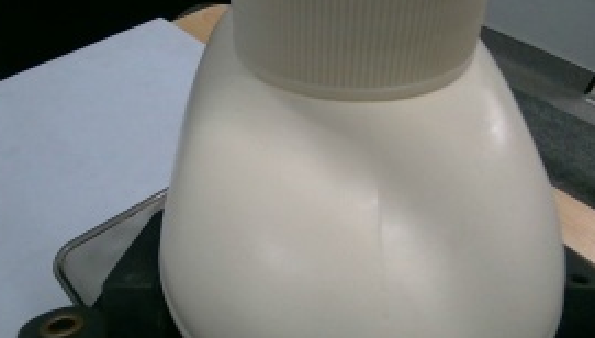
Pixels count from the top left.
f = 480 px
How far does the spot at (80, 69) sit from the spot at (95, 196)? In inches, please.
~5.9 inches
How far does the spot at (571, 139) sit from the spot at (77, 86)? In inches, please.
~51.2 inches
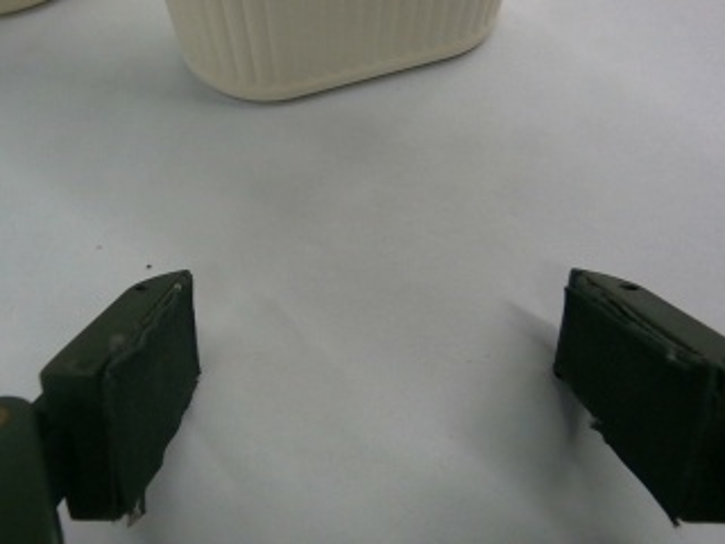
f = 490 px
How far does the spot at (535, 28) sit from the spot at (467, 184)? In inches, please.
~2.6 inches
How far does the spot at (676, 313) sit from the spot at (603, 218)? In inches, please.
~2.1 inches
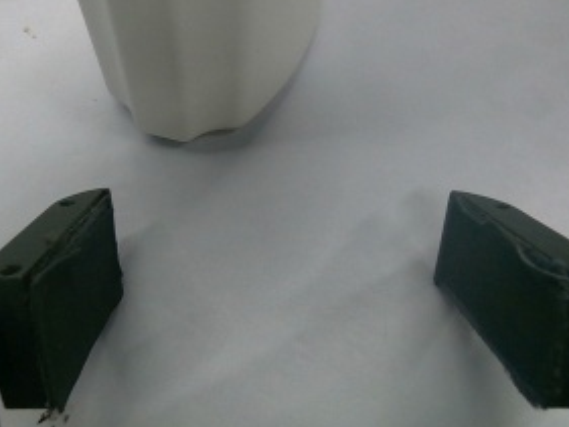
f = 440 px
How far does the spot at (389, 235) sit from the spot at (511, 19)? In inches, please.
~3.7 inches
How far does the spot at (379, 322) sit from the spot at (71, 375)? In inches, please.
~2.6 inches
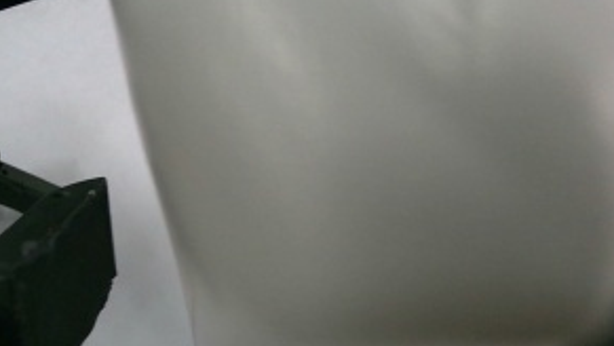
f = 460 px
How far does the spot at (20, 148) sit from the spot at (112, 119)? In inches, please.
~2.2 inches
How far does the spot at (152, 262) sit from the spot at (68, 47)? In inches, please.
~7.4 inches
